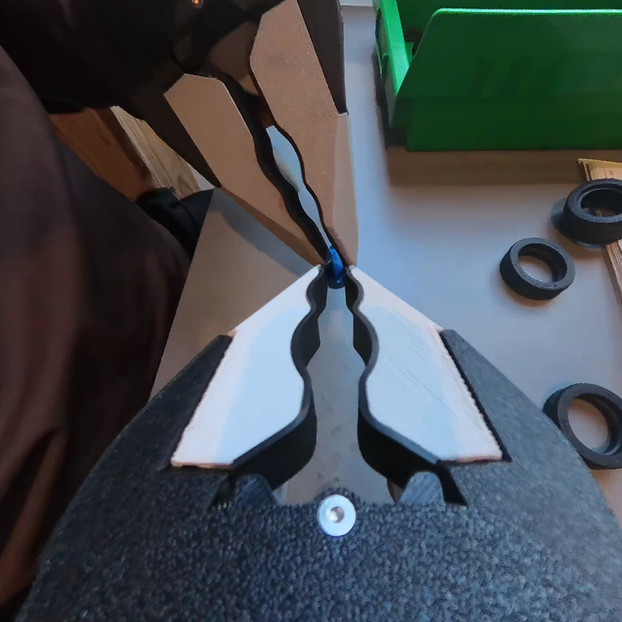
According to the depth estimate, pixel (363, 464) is 17.5 cm from the camera.
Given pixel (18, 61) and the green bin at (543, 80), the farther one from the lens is pixel (18, 61).
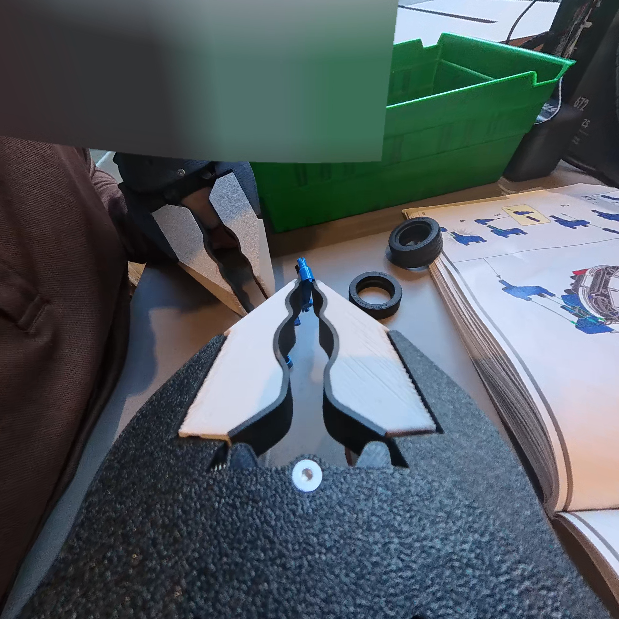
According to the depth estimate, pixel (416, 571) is 4.0 cm from the camera.
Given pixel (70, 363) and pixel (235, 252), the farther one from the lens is pixel (235, 252).
